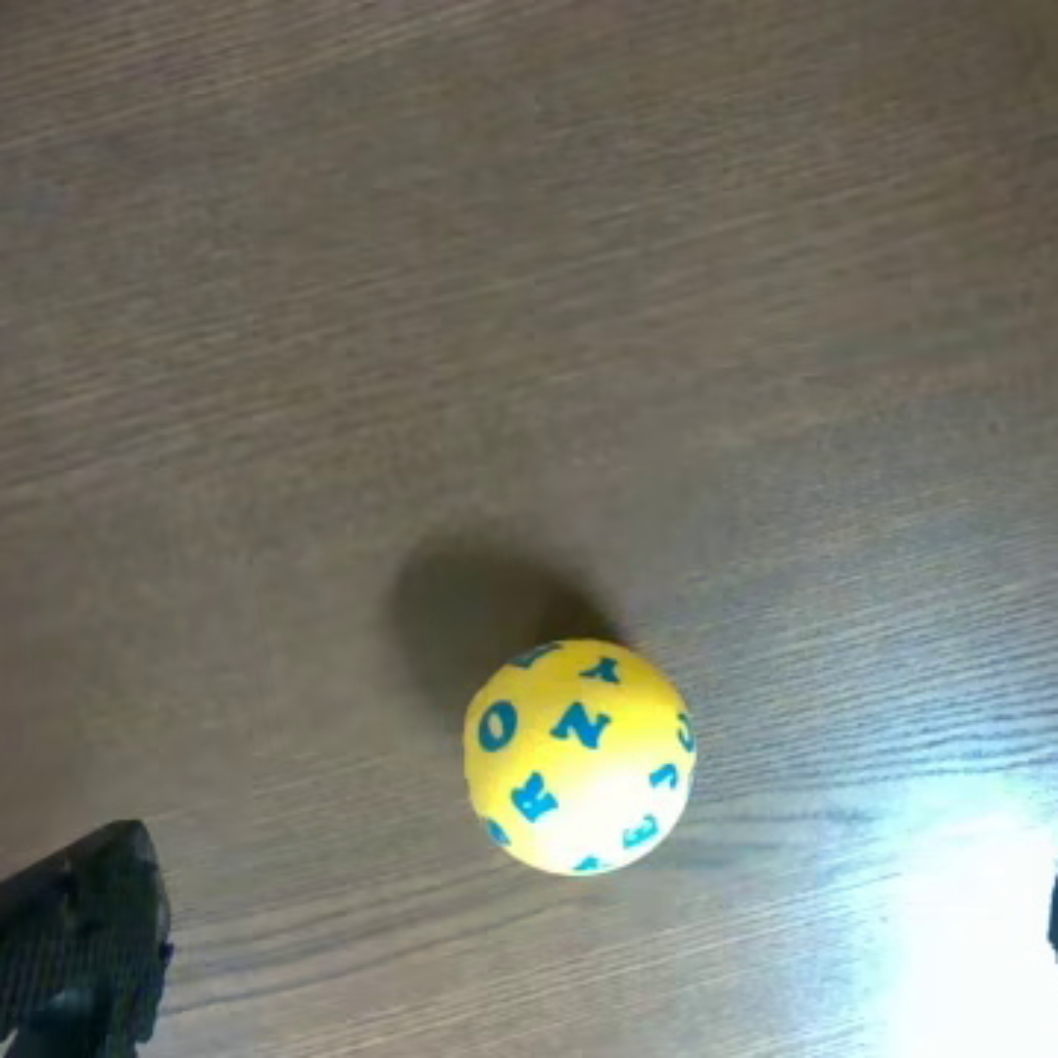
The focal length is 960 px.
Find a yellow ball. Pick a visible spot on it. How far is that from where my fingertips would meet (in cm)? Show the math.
Where the fingertips would meet: at (618, 875), depth ≈ 9.5 cm
Yellow ball: at (580, 730), depth ≈ 24.7 cm
Ahead = object depth - fingertip depth = 24.7 - 9.5 = 15.2 cm
Right of the fingertips ≈ -1.0 cm
Down from the fingertips ≈ 1.8 cm
Distance = √(ahead² + right² + down²) = √(15.2² + (-1.0)² + 1.8²) = 15.3 cm
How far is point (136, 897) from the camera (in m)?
0.090
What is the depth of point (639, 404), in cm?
29.8
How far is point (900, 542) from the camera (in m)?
0.309
